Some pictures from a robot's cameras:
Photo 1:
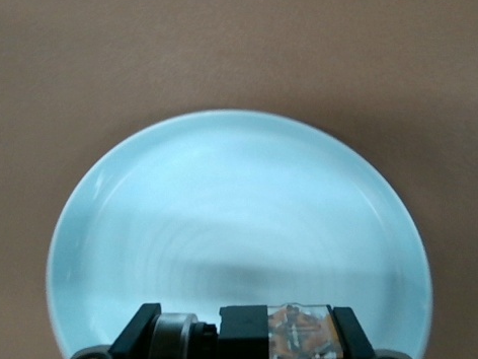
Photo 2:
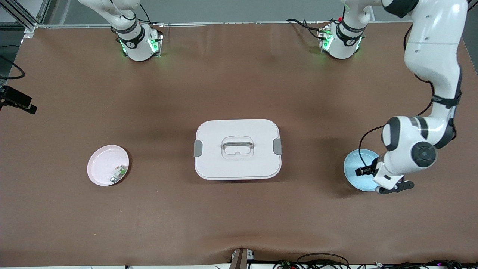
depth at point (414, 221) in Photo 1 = 0.185 m
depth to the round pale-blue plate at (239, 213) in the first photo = 0.189 m
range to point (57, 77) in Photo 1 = 0.198 m
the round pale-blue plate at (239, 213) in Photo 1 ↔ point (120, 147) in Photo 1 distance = 0.062 m
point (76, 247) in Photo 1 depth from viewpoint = 0.199 m
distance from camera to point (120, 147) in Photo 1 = 0.182 m
